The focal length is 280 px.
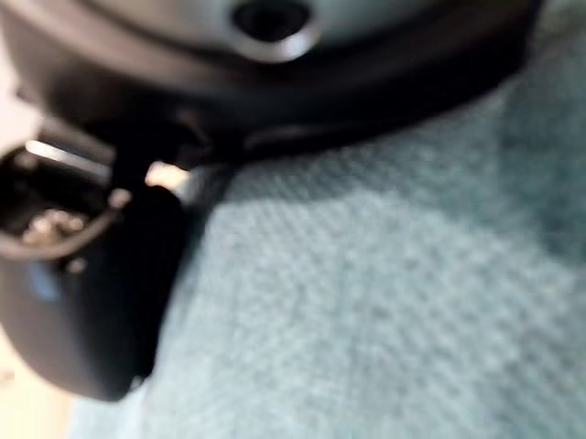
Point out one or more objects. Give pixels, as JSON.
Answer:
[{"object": "fabric", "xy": [385, 301]}]

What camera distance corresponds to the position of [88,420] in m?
0.13

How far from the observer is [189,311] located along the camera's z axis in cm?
8.2

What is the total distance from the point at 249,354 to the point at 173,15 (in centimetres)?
6.8

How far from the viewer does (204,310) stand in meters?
0.08

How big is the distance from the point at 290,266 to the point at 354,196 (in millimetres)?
23

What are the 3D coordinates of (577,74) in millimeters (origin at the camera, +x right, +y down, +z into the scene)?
(56, -30, 53)

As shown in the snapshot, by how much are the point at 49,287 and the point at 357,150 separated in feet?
0.25

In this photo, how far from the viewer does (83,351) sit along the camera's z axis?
0.238 feet

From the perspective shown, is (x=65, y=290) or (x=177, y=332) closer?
(x=65, y=290)

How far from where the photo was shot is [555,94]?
5.4 centimetres

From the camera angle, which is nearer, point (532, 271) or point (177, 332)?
point (532, 271)

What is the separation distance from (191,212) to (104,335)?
0.132 ft

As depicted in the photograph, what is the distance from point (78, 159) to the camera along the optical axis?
0.205 feet

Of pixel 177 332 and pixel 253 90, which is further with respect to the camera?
pixel 177 332

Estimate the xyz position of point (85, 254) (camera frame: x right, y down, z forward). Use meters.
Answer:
(-0.046, 0.006, 0.061)

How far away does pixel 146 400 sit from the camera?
8.5 centimetres

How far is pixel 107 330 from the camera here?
72mm
